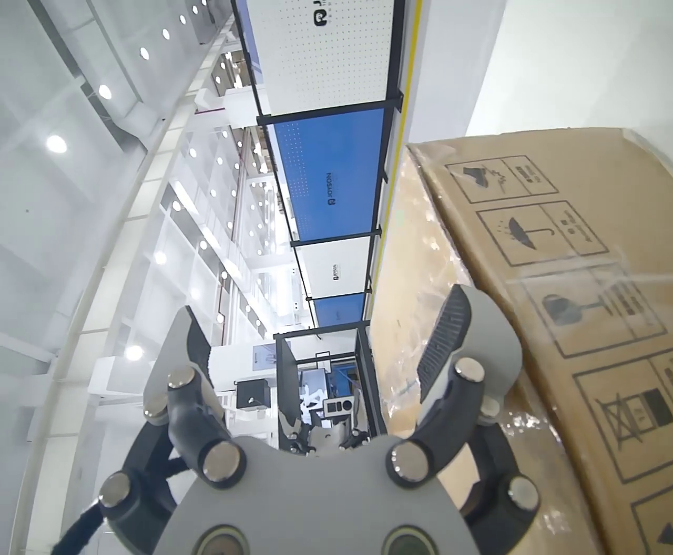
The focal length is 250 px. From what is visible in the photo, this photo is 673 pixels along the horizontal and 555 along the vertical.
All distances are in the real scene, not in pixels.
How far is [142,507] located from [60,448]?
3.872 meters

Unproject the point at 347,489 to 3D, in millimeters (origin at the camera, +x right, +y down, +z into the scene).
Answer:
(4, 46, 55)

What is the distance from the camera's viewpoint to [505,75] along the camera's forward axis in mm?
247

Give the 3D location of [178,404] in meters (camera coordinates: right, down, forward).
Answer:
(-0.044, 0.036, 0.074)

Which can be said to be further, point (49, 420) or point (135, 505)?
point (49, 420)

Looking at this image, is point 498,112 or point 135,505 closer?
point 135,505

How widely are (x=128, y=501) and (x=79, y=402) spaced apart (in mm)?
3805

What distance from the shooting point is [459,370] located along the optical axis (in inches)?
2.90

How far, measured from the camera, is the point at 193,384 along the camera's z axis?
0.080 metres

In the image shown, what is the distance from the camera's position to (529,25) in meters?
0.201

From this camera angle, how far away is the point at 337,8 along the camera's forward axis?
4.605ft

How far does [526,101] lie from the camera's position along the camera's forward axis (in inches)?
9.06

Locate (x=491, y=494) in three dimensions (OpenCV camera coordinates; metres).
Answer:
(0.045, 0.059, 0.068)

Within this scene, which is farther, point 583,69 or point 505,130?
point 505,130

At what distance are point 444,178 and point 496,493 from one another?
0.454 feet

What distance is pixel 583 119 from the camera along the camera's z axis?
0.595 ft

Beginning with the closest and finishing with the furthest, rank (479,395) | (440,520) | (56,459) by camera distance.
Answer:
1. (440,520)
2. (479,395)
3. (56,459)

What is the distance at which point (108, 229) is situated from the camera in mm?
3376

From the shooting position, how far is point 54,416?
249.7cm

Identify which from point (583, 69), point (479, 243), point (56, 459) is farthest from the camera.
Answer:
point (56, 459)

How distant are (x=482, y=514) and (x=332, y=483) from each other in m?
0.046

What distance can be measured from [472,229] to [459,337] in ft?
0.210

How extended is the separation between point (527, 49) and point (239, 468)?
368 mm
